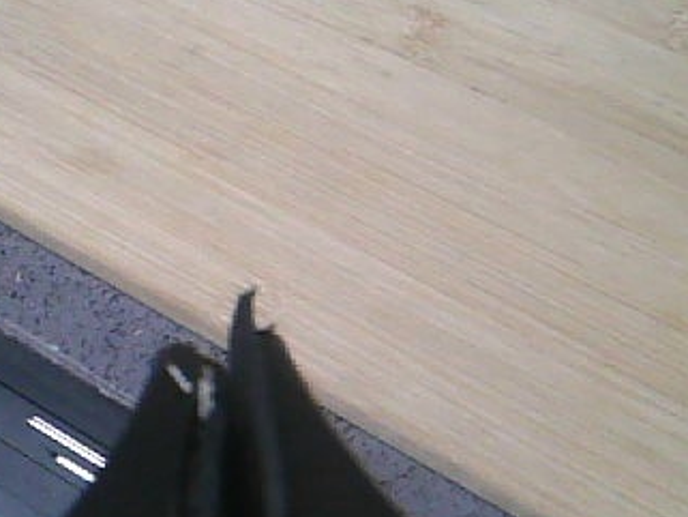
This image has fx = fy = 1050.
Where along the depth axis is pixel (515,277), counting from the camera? About 312 millimeters.
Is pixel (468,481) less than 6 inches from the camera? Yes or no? No.
